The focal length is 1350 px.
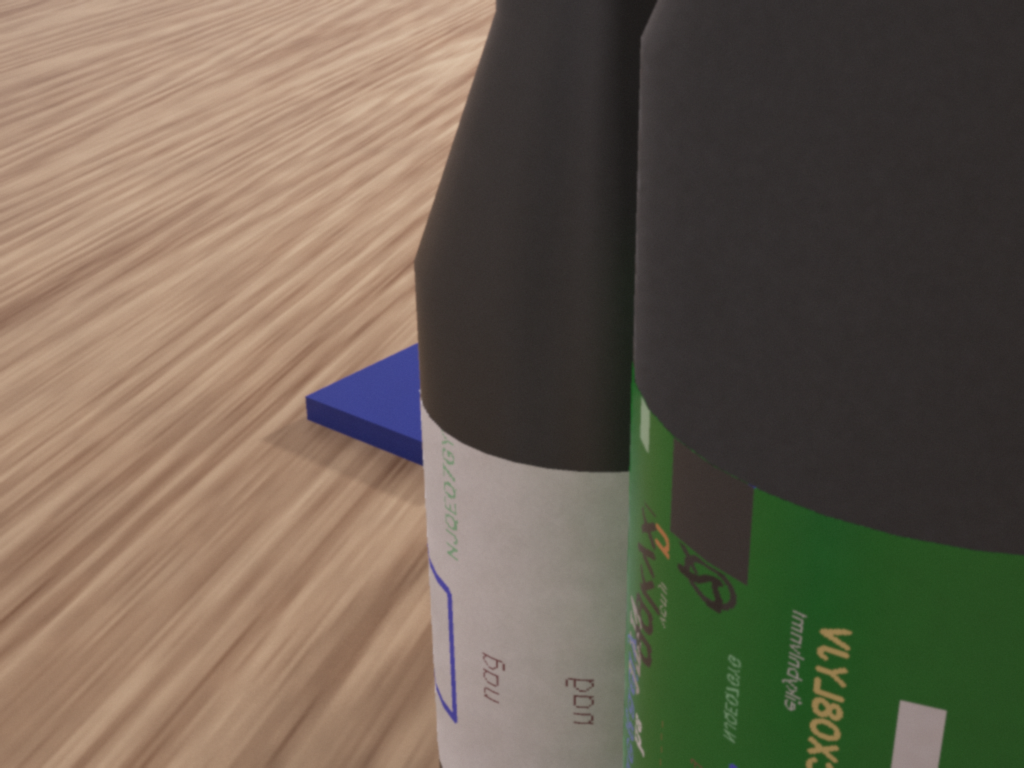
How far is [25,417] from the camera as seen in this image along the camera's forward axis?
0.48 metres

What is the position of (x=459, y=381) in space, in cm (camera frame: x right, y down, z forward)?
(-0.8, 0.0, 20.6)

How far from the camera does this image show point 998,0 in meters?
0.10

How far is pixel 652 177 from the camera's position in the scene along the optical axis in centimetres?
13.3

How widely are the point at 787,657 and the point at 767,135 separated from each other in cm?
5.1

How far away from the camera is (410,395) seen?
46.7 centimetres

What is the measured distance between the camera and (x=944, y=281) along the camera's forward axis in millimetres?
108

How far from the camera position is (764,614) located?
0.13 meters

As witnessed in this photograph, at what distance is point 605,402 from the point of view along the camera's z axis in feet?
0.65

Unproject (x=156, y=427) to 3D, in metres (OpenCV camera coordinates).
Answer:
(-0.123, 0.015, 0.468)

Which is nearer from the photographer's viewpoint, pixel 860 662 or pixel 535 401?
pixel 860 662

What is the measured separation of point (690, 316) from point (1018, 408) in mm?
32

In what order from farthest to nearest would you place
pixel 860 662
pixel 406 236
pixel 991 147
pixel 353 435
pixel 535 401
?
pixel 406 236
pixel 353 435
pixel 535 401
pixel 860 662
pixel 991 147

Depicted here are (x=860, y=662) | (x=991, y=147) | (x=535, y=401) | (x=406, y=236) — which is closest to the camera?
(x=991, y=147)

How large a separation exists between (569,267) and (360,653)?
18.8 cm

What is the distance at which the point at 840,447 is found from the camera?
0.12 m

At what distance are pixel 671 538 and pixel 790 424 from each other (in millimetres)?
25

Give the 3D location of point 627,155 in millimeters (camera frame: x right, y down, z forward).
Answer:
(16, -32, 189)

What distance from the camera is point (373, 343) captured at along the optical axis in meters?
0.53

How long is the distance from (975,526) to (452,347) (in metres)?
0.10

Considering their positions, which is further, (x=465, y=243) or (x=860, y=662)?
(x=465, y=243)

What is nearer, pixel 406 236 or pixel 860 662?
pixel 860 662
